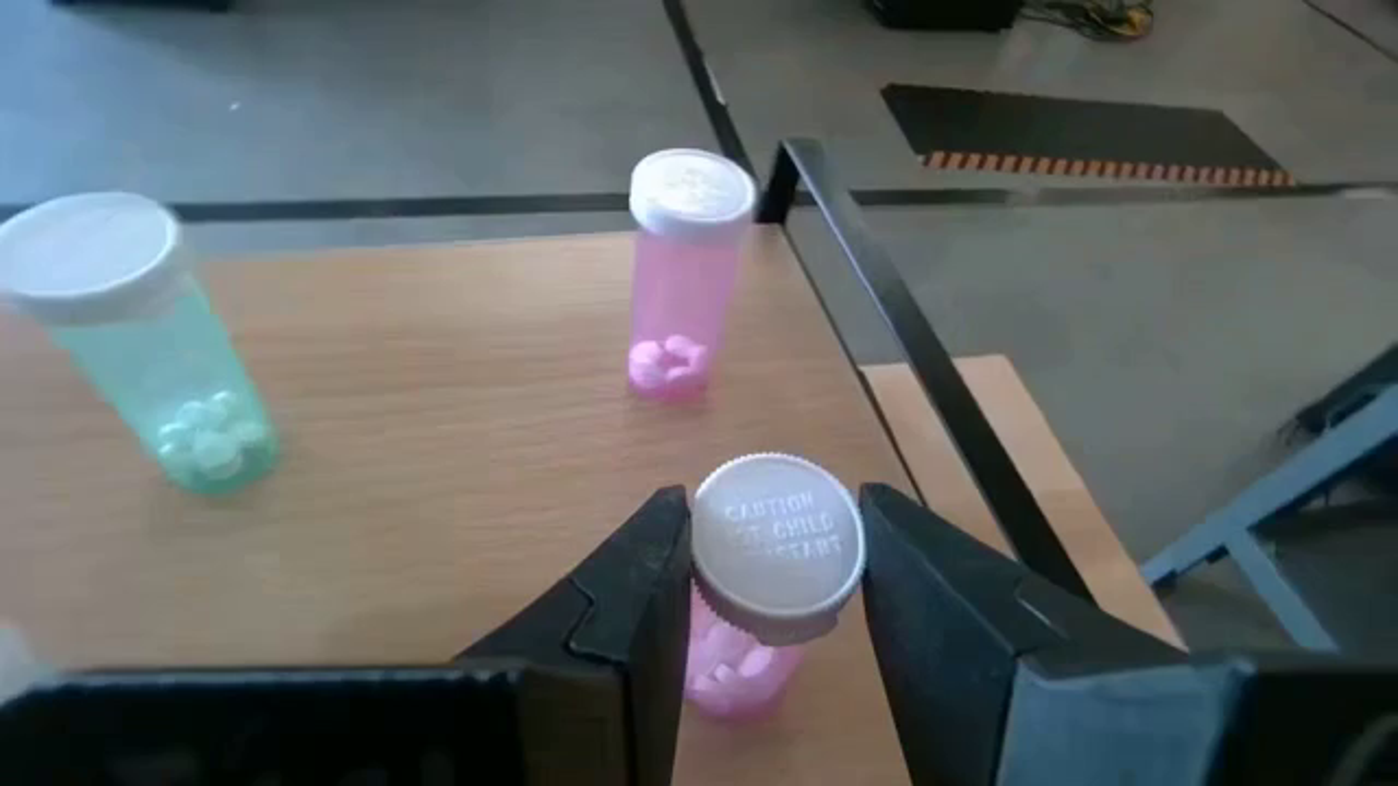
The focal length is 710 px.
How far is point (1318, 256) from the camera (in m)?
2.29
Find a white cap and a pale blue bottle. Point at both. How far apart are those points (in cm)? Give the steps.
White cap: at (778, 527), depth ≈ 9.9 cm
Pale blue bottle: at (99, 280), depth ≈ 11.1 cm
Difference across the image ≈ 11.3 cm
Depth difference = 11.1 - 9.9 = 1.2 cm
Distance = √(difference across the image² + depth difference²) = √(11.3² + 1.2²) = 11.4 cm
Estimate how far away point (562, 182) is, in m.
1.84
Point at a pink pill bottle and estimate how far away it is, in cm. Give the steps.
Pixel: (691, 188)
Edges: (633, 273), (736, 274)
Size in pixels = √((736 - 633)² + (274 - 273)²) = 103 px
Real size ≈ 2.4 cm
Depth = focal length × real size / size in pixels = 710 × 2.4 / 103 = 16.5 cm
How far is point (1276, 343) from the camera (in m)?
1.94
